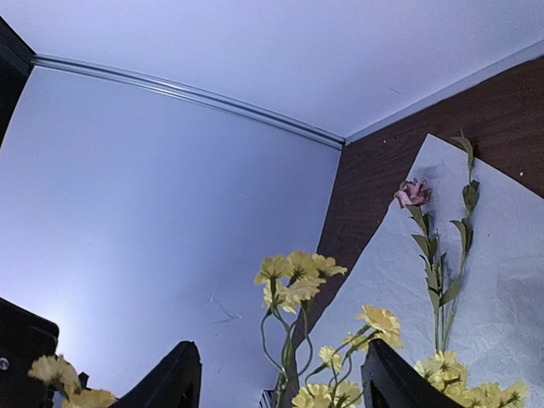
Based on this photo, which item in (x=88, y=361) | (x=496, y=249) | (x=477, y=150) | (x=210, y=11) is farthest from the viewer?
(x=88, y=361)

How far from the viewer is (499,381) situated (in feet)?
0.546

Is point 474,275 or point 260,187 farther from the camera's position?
point 260,187

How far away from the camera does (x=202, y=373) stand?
0.667m

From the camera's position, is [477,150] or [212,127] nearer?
[477,150]

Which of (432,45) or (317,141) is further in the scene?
(317,141)

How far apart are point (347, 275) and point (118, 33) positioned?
675 mm

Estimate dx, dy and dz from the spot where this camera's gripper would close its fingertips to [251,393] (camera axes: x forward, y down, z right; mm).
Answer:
(603, 491, -73)

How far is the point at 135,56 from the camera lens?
559mm

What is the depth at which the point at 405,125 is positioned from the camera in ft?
1.489

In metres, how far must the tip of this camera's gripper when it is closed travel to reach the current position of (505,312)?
0.235

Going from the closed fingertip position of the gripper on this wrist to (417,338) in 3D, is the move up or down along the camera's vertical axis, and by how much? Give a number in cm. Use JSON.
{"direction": "down", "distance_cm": 10.7}

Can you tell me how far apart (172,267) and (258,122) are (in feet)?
1.384

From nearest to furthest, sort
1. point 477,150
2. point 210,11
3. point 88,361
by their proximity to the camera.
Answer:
point 477,150, point 210,11, point 88,361

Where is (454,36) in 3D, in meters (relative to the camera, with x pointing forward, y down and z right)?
(0.269, -0.206, 0.221)

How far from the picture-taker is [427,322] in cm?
28.4

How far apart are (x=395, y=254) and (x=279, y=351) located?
0.478 m

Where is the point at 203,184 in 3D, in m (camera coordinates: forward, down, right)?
(0.686, -0.045, -0.177)

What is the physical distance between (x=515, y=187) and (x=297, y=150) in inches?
22.45

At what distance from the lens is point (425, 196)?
34.4 cm

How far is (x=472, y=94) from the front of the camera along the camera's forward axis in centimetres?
30.4

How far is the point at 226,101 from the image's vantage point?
2.254 feet

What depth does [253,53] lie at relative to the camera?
0.472 m

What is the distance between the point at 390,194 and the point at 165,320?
1.958 ft

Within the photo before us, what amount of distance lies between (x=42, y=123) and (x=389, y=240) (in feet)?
2.857

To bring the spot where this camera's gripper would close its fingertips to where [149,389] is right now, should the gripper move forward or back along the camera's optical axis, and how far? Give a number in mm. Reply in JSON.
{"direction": "back", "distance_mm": 32}

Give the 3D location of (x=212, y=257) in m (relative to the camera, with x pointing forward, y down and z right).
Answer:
(0.685, 0.133, -0.154)
